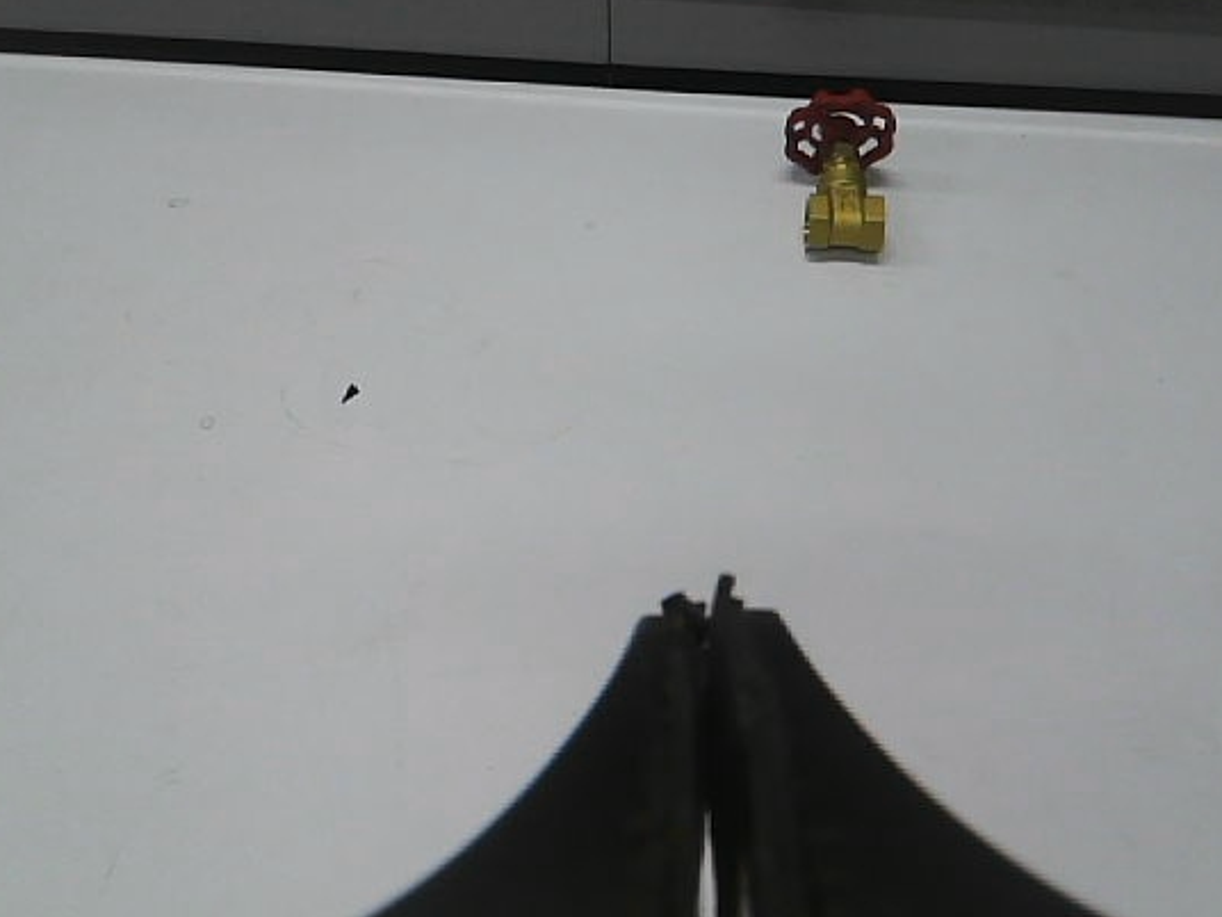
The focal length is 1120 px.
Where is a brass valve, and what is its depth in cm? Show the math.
Pixel: (840, 133)
Opposite edges: (841, 94), (841, 247)
Size in the image = 247 - 94 = 153 px
Real size ≈ 7.2 cm
Depth = focal length * real size / size in the image = 1120 * 7.2 / 153 = 52.7 cm
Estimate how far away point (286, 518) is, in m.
0.39
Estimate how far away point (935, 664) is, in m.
0.36
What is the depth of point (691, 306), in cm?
47.3
